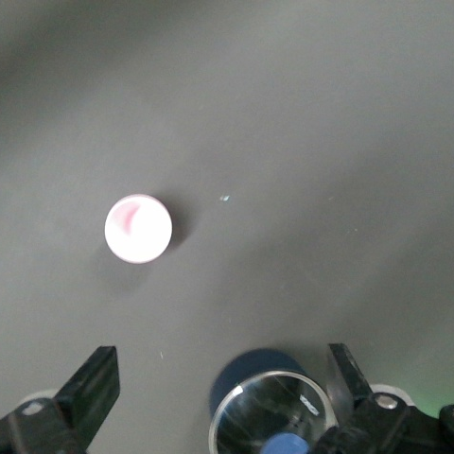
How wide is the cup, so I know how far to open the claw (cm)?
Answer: 7.9
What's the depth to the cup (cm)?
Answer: 50.4
